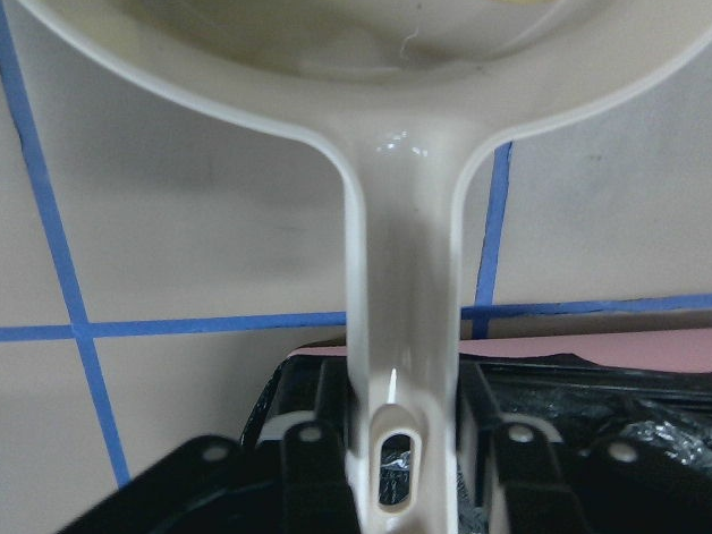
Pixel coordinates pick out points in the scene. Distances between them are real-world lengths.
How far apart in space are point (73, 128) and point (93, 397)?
0.16 m

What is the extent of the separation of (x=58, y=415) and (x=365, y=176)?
0.902ft

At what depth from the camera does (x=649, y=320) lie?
32.6cm

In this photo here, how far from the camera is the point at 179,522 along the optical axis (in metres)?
0.08

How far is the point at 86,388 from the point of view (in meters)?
0.31

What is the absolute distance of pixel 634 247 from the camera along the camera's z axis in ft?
1.01

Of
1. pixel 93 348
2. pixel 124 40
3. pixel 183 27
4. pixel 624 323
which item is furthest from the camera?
pixel 624 323

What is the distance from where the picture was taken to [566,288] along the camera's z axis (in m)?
0.31

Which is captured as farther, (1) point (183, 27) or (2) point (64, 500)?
(2) point (64, 500)

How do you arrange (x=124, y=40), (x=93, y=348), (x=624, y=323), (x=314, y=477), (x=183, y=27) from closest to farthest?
(x=314, y=477) → (x=124, y=40) → (x=183, y=27) → (x=93, y=348) → (x=624, y=323)

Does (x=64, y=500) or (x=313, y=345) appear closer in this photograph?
(x=313, y=345)

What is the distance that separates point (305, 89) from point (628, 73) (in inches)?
3.23

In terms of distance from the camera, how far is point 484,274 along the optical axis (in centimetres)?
30.3

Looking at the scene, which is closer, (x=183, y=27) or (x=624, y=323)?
(x=183, y=27)

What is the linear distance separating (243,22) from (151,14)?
27 millimetres

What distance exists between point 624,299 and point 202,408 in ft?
0.87

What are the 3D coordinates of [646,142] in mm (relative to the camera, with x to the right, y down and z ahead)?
(159, -68, 284)

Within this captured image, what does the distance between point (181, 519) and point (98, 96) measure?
0.739ft

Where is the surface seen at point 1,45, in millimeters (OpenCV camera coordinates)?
(-160, -100, 236)

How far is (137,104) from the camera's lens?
0.25 m

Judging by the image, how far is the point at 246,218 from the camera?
278 mm

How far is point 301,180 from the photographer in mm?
273

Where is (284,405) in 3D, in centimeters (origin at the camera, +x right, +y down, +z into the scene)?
(-2.9, 5.6, 21.2)
